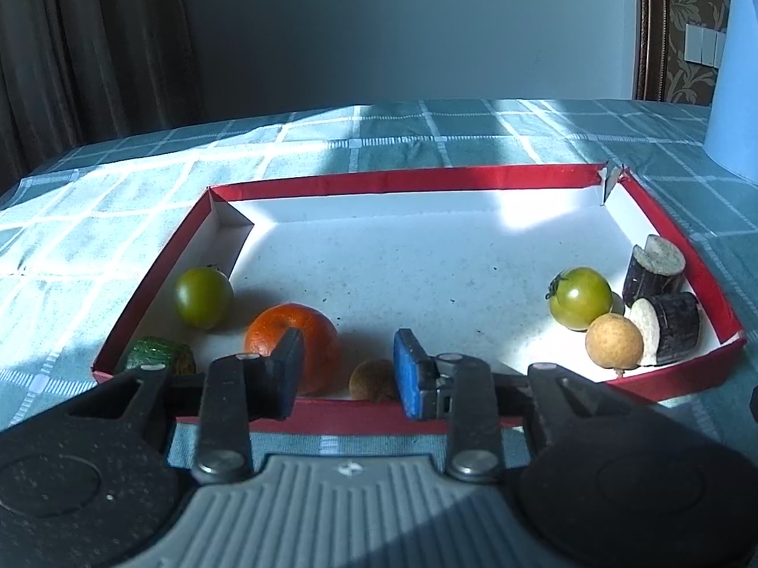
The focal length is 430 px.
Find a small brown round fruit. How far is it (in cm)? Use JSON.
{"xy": [373, 380], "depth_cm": 16.9}
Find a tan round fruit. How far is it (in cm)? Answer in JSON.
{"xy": [614, 342], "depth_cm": 16.8}
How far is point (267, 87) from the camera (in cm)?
119.3
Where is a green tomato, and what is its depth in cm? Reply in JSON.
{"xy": [203, 297], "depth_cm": 22.1}
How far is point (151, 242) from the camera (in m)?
0.321
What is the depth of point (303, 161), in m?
0.428
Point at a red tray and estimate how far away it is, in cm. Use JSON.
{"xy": [419, 181], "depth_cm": 31.0}
